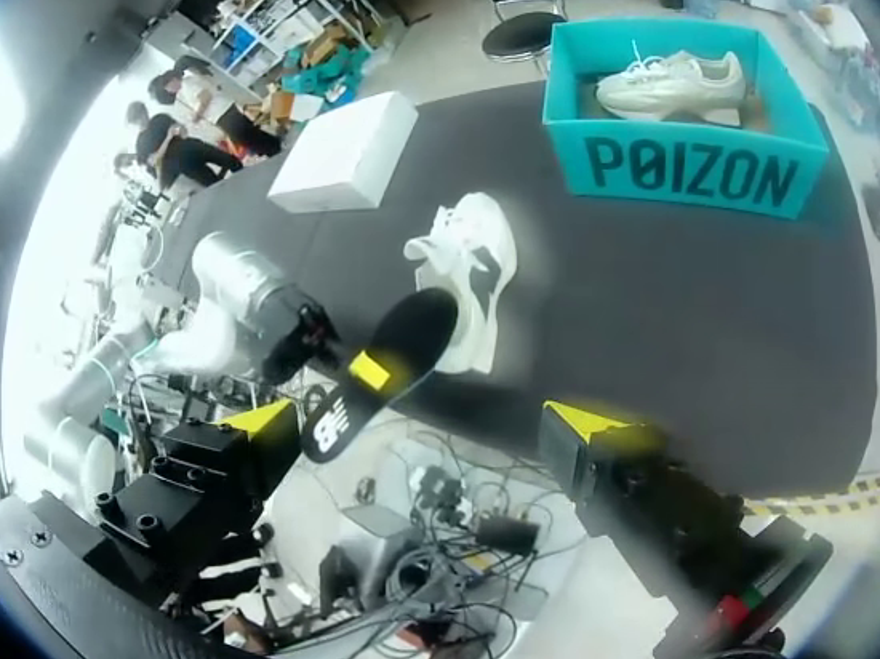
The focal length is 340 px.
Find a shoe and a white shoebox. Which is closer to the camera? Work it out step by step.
Shoe: at (469, 250), depth ≈ 46.2 cm
White shoebox: at (341, 162), depth ≈ 70.1 cm
Comparison: 46.2 < 70.1
Closer to the camera: shoe
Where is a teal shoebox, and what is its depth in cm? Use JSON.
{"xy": [693, 162], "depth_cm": 29.9}
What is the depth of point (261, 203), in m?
1.123
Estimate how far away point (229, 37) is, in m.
3.041
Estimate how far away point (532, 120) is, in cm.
58.5
